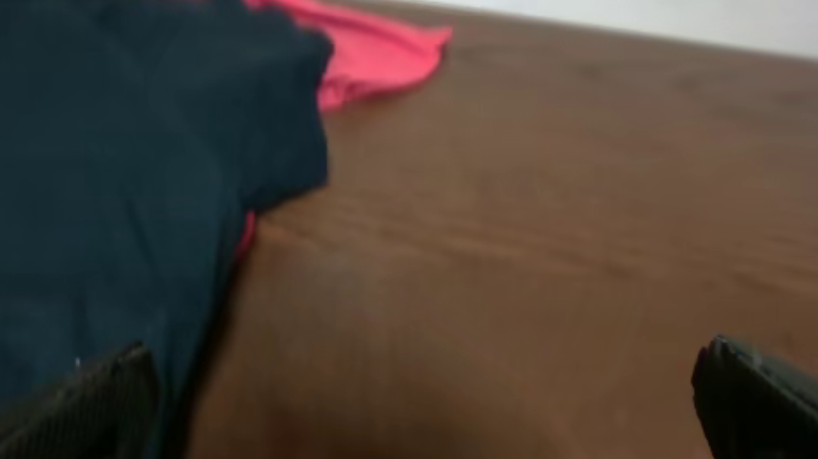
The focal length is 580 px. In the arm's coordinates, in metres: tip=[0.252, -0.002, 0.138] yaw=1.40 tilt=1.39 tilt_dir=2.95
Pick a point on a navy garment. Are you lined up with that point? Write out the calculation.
Navy garment: pixel (89, 110)
Going straight down, the gripper lands: below the image
Offset right in the image ≈ -0.150 m
Offset up in the image ≈ 0.174 m
Image right, in the arm's axes = (cos(yaw), sin(yaw)) = (cos(1.40), sin(1.40)) = (0.170, 0.985)
Image up, in the arm's axes = (-sin(yaw), cos(yaw)) = (-0.985, 0.170)
Move = offset right * image right + offset up * image up = -0.150 * (0.170, 0.985) + 0.174 * (-0.985, 0.170) = (-0.197, -0.118) m
Target = tip + move = (0.252, -0.002) + (-0.197, -0.118) = (0.055, -0.120) m
Length of the move = sqrt((-0.197)^2 + (-0.118)^2) = 0.230 m
Lined up (within 0.02 m)? 0.230 >= 0.02, so no
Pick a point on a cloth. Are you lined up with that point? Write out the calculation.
Cloth: pixel (386, 52)
Going straight down, the gripper lands: below the image
Offset right in the image ≈ -0.017 m
Offset up in the image ≈ 0.386 m
Image right, in the arm's axes = (cos(yaw), sin(yaw)) = (cos(1.40), sin(1.40)) = (0.170, 0.985)
Image up, in the arm's axes = (-sin(yaw), cos(yaw)) = (-0.985, 0.170)
Move = offset right * image right + offset up * image up = -0.017 * (0.170, 0.985) + 0.386 * (-0.985, 0.170) = (-0.383, 0.049) m
Target = tip + move = (0.252, -0.002) + (-0.383, 0.049) = (-0.131, 0.047) m
Length of the move = sqrt((-0.383)^2 + 0.049^2) = 0.386 m
Lined up (within 0.02 m)? 0.386 >= 0.02, so no
